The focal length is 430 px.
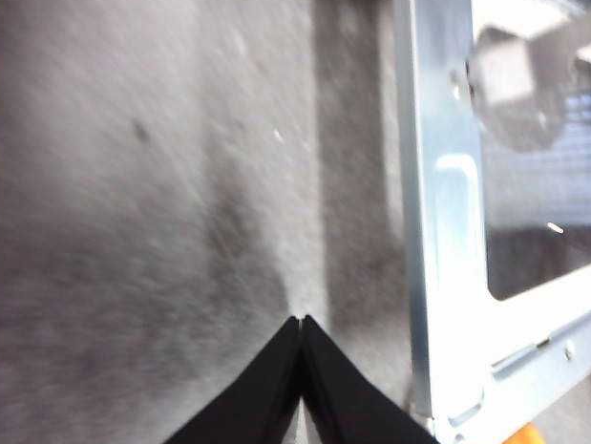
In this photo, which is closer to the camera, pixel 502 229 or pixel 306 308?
pixel 306 308

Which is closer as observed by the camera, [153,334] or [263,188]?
[153,334]

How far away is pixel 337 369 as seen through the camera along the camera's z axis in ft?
0.288

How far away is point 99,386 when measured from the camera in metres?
0.102

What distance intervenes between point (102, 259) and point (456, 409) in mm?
98

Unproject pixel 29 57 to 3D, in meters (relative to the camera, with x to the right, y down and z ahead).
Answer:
(-0.058, -0.036, 0.096)

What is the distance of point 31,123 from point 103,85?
0.018 m

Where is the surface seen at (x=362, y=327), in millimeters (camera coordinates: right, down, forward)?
(24, 38, 153)

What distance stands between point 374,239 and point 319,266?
28mm

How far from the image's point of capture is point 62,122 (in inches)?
3.90

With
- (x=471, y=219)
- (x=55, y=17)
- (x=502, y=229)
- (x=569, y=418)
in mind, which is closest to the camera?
(x=55, y=17)

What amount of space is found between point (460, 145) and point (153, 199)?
83 mm

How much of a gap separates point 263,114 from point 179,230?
0.144 ft

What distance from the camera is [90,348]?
10.1cm

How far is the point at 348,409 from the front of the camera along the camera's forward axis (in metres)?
0.074

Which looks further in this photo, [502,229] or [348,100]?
[502,229]

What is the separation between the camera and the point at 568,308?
0.168 meters

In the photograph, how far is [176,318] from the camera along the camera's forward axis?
113mm

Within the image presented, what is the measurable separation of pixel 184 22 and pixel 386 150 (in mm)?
82

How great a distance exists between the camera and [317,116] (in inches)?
5.62

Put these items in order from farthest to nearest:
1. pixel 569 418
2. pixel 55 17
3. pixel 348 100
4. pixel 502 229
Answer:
pixel 569 418 > pixel 502 229 > pixel 348 100 > pixel 55 17

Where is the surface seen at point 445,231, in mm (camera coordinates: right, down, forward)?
(40, 3, 114)

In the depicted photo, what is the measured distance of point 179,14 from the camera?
11.6cm
